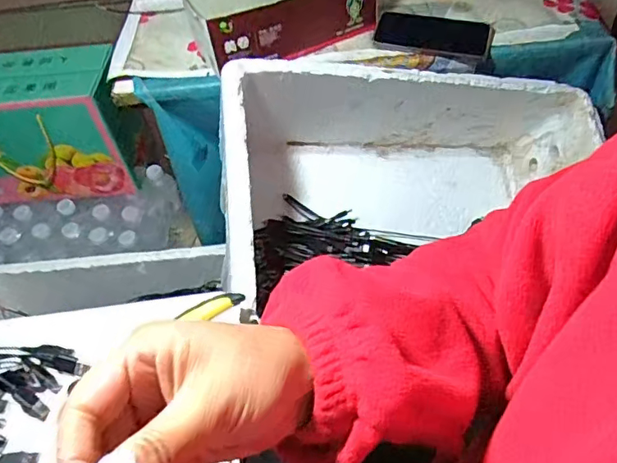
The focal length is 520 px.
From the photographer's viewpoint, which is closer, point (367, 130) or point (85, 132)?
point (367, 130)

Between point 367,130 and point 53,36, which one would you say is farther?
point 53,36

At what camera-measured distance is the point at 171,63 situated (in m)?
0.748

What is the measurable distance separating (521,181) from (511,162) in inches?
1.53

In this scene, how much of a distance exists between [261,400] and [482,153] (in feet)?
2.433

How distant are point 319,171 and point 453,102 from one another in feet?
0.762

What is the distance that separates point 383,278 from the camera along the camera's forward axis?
32.0 cm

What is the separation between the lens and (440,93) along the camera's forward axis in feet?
2.322

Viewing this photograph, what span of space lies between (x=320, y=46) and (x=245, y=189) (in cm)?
27.5

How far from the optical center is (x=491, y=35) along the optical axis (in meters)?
0.731

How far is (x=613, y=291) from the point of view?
229 mm

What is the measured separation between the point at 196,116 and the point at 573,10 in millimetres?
590

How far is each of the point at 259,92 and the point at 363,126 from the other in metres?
0.188

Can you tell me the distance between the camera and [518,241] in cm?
28.9

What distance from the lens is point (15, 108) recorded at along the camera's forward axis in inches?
33.40

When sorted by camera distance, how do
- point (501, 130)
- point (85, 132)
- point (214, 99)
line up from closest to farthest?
1. point (214, 99)
2. point (501, 130)
3. point (85, 132)

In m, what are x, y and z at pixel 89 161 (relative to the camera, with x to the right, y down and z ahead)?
(-0.391, -0.129, 0.949)

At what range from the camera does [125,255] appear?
943 mm

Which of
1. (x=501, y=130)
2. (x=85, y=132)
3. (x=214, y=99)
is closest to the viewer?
(x=214, y=99)

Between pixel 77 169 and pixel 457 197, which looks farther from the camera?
pixel 77 169

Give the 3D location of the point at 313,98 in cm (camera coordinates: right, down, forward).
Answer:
(0.7, -18.1, 69.7)

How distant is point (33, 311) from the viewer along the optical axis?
3.260ft

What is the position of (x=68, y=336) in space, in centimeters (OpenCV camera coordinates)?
(-23.1, 9.9, 52.4)
